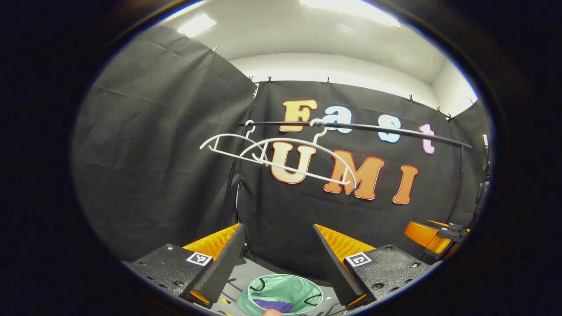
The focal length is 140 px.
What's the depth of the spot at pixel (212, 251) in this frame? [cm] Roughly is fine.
9
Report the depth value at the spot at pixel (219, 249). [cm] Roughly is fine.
9
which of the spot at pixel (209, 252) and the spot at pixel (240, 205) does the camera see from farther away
spot at pixel (240, 205)
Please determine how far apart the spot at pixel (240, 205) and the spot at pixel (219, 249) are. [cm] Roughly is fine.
76
